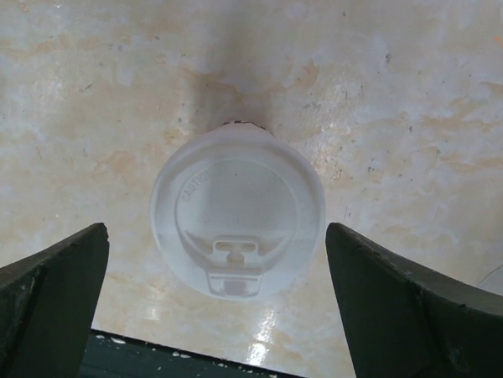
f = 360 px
| fingertip distance (the lid seen at (237, 206)) (centimeters) | 2.5 |
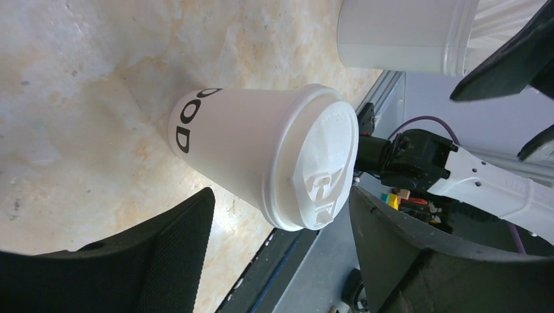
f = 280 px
| fingertip distance (the cup seen at (268, 140)) (centimeters) | 3.0 |
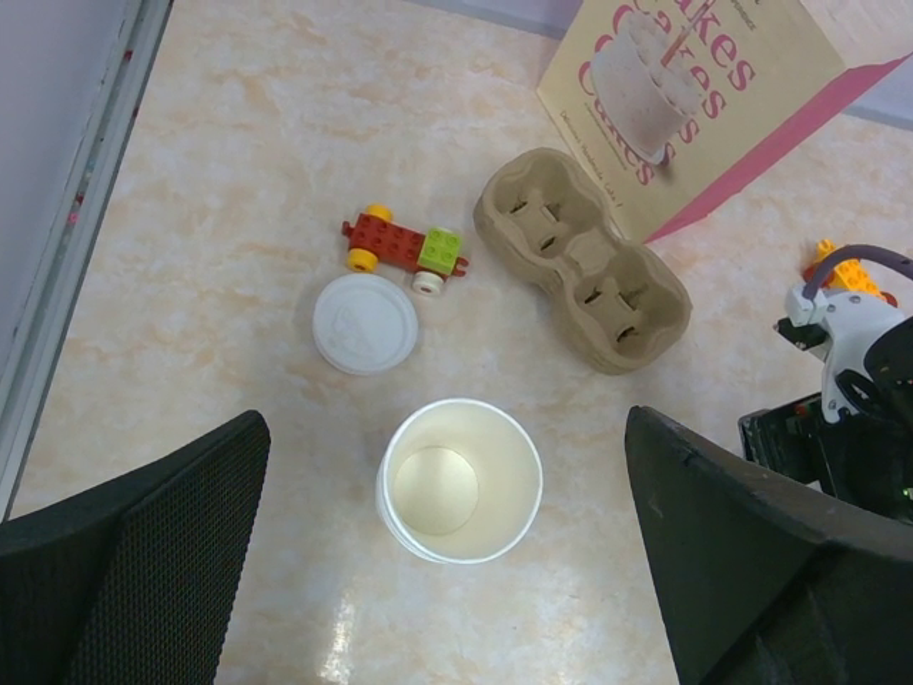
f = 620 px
| fingertip distance (the white lid seen at (367, 324)) (centimeters) | 40.3 |
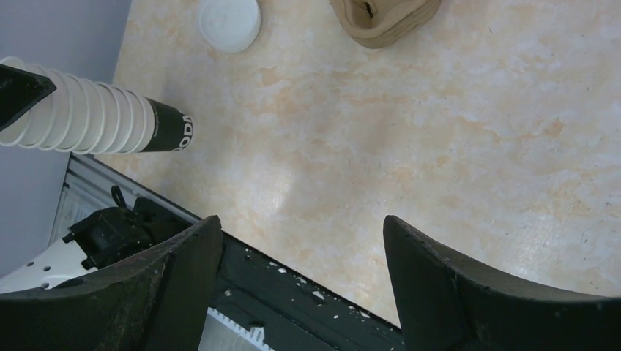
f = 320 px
| fingertip distance (the white lid seen at (229, 17)) (centimeters) | 40.9 |
